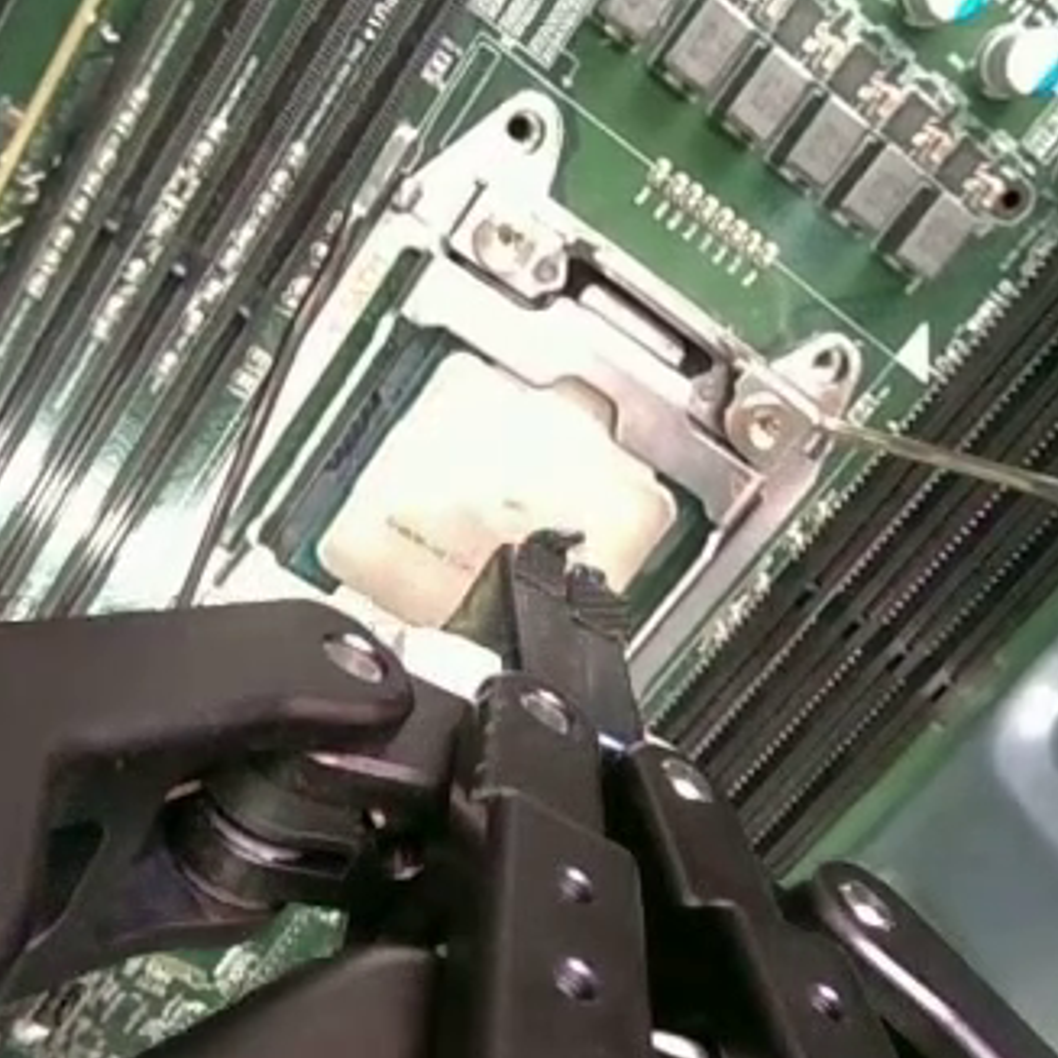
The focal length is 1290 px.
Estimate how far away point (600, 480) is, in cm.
18.6
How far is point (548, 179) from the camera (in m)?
0.172
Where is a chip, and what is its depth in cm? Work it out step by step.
Position in the image: (833, 134)
Endpoints: (803, 180), (849, 110)
Apparent span = sqrt((849 - 803)^2 + (180 - 110)^2) = 84 px
True span: about 1.0 cm
Distance = focal length * true span / apparent span = 1290 * 1.0 / 84 = 15.4 cm
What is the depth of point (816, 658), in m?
0.207
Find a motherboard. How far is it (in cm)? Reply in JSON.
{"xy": [331, 182], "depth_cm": 17.1}
